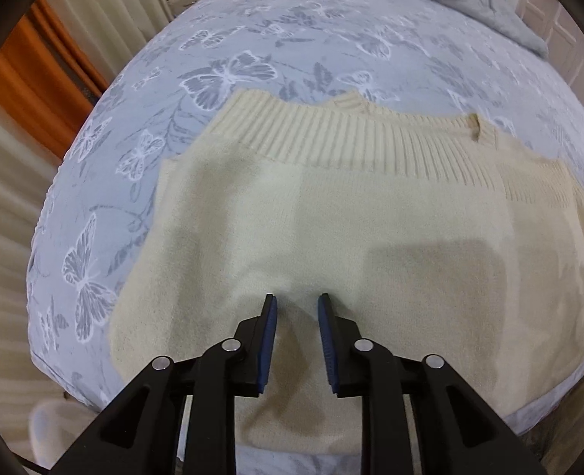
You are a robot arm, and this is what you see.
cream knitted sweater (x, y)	<354, 228>
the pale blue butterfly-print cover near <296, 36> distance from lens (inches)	10.8
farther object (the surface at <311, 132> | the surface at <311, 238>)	surface at <311, 132>
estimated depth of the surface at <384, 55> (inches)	9.5
